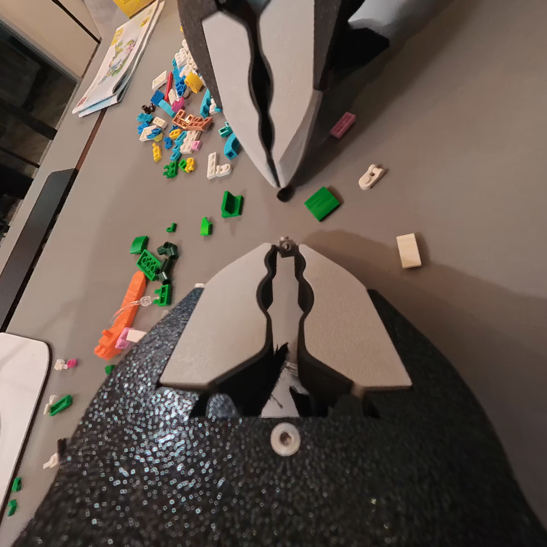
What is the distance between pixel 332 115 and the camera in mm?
169

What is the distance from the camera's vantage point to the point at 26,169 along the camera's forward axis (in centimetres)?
262.1

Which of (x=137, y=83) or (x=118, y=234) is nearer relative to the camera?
(x=118, y=234)

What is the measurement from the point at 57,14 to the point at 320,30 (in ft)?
15.39

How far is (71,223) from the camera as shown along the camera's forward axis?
1.084 ft

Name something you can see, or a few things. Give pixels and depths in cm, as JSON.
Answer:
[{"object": "orange separator", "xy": [123, 316], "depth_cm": 21.3}, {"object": "grey table", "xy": [468, 193], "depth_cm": 11.5}, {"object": "pink tile", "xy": [342, 124], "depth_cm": 15.5}, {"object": "green square tile", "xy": [322, 203], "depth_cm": 14.9}, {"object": "white clip plate", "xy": [372, 176], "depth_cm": 13.9}, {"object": "green bracket", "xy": [231, 204], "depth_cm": 18.9}]

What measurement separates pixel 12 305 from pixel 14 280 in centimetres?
4.3

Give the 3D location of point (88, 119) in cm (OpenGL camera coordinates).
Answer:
(-29.8, 25.2, -41.3)

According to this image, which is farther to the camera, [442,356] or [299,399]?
[299,399]

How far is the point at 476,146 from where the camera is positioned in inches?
4.67

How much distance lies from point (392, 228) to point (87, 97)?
0.53 metres

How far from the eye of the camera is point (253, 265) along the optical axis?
0.358 ft

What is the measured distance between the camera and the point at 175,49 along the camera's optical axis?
0.33 m

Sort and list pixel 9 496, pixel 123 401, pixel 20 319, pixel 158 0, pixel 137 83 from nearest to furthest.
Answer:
pixel 123 401 → pixel 9 496 → pixel 20 319 → pixel 137 83 → pixel 158 0

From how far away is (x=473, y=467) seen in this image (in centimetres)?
4.9

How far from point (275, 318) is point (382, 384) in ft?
0.29

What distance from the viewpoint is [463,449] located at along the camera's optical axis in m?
0.05

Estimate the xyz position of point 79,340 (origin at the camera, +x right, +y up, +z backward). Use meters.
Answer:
(-0.181, -0.062, -0.247)
